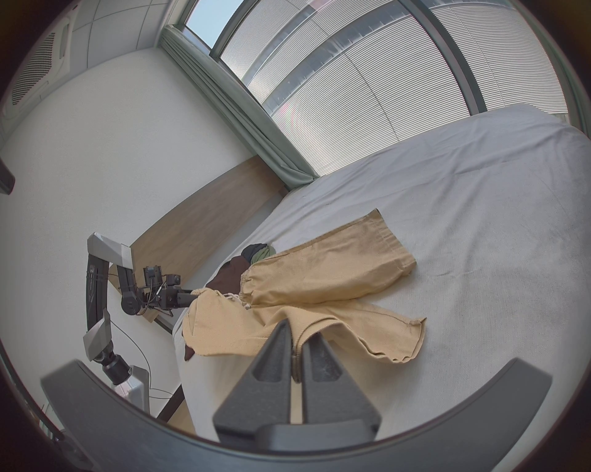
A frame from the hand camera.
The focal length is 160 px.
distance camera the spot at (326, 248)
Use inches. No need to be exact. 16 inches
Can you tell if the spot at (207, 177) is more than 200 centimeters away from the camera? no
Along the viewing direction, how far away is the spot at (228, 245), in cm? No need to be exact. 106 centimeters
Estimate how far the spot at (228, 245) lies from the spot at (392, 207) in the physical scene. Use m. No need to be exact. 1.01 meters
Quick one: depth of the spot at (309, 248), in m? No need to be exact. 0.46 meters
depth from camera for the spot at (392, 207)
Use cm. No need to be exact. 38 centimeters
